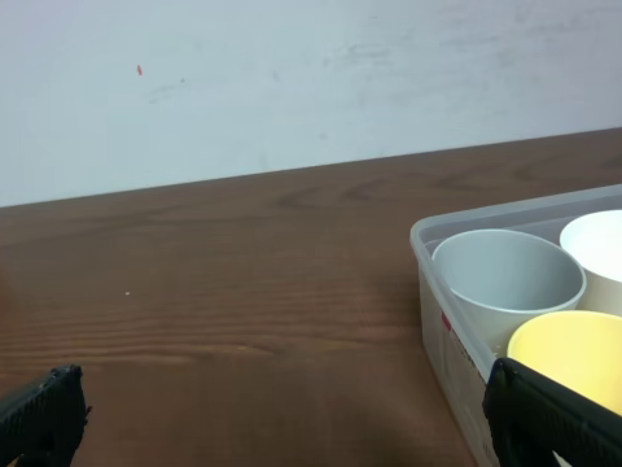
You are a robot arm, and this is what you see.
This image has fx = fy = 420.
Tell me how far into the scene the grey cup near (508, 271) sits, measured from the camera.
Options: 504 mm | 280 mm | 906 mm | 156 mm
280 mm

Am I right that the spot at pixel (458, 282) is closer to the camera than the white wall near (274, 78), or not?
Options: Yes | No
Yes

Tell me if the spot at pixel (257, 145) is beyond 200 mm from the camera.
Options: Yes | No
Yes

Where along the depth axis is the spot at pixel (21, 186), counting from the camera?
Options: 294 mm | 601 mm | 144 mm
601 mm

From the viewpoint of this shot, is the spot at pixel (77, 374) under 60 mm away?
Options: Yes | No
No

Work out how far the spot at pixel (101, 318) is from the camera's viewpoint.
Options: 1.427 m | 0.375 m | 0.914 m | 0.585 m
0.375 m

